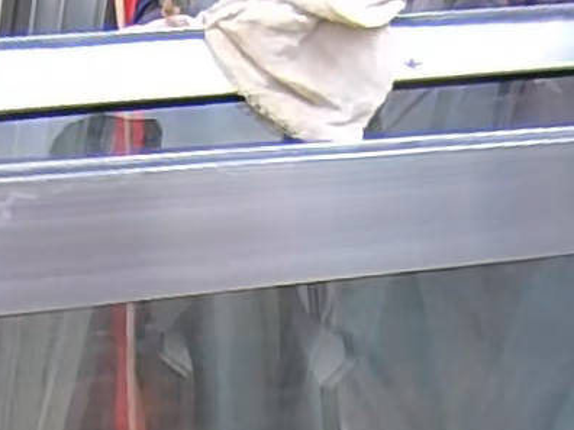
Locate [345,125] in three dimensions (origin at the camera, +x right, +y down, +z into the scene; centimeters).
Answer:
(3.8, -5.9, 58.3)

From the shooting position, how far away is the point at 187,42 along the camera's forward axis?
56.7 centimetres

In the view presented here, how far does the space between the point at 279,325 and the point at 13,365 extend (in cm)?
27.1

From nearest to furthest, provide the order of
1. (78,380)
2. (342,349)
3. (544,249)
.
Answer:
1. (544,249)
2. (342,349)
3. (78,380)

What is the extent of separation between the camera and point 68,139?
2.593 ft

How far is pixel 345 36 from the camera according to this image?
57.1cm

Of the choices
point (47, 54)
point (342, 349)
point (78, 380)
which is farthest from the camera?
point (78, 380)

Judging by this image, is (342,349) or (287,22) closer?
(287,22)

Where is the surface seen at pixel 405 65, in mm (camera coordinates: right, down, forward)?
(78, -98, 588)

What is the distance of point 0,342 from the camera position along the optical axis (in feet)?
2.696

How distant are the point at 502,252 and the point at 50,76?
0.971 feet

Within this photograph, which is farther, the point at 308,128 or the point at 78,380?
the point at 78,380

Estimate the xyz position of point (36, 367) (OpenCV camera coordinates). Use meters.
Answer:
(-0.237, 0.144, 0.843)

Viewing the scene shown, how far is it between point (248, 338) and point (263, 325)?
1.6 cm

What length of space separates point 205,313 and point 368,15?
0.905ft

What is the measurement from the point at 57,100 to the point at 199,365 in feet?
0.845

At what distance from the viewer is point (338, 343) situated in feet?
2.268

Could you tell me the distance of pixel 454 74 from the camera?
601 mm

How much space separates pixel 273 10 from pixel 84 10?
0.273m

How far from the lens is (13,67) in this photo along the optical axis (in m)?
0.553

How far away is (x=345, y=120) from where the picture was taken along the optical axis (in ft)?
1.910

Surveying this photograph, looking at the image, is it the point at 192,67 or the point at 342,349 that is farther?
the point at 342,349

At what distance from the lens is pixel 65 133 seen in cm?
78.7
